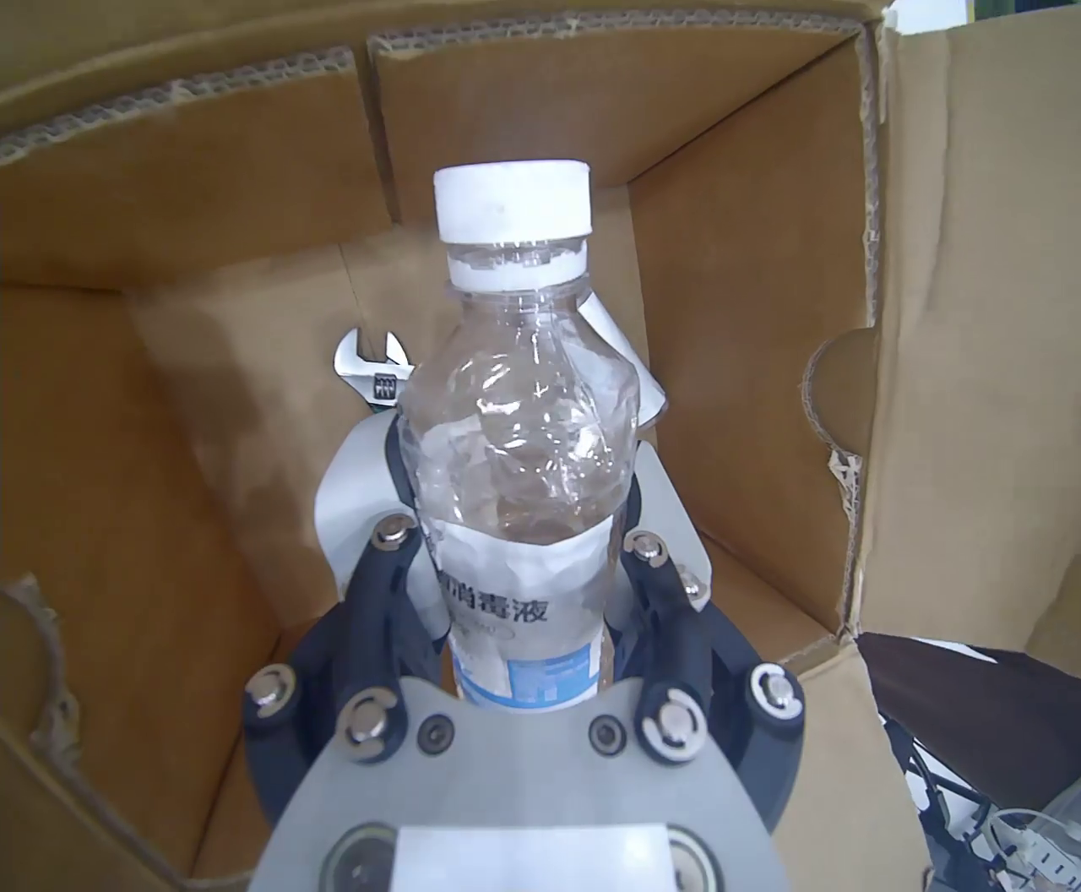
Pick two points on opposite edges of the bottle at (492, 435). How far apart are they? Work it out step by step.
Physical size ≈ 6.0 cm
Edge pixels: (399, 435), (635, 435)
Apparent size = 635 − 399 = 236 px
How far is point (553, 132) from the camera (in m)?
0.147
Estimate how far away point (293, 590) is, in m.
0.264
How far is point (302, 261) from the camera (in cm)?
22.0
